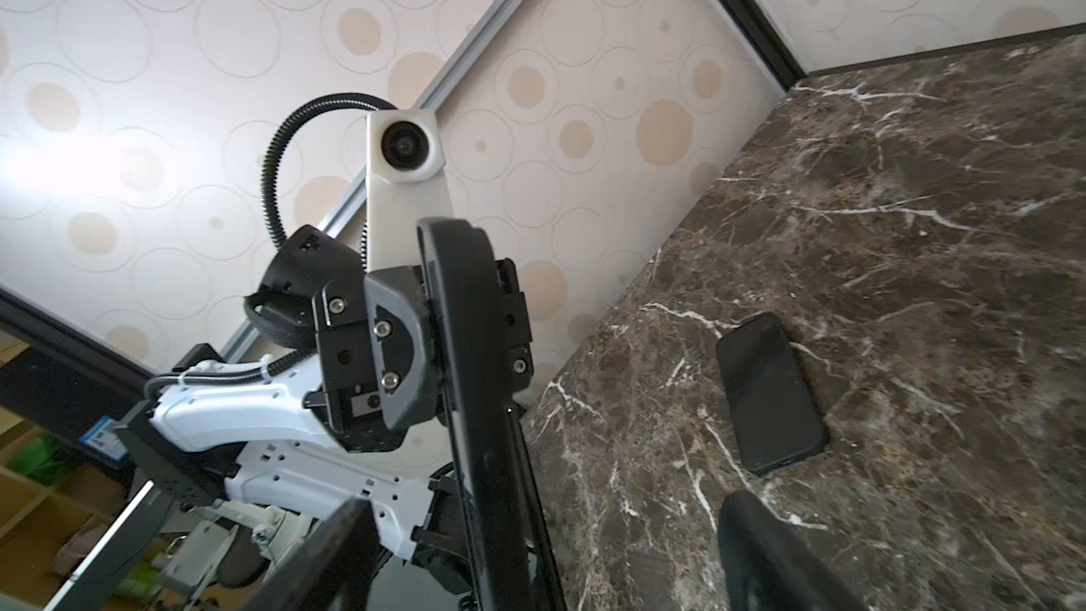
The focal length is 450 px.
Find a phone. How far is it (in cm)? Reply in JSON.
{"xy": [779, 426], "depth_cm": 39.2}
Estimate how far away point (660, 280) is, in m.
0.692
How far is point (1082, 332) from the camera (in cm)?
28.3
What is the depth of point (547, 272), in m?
0.785
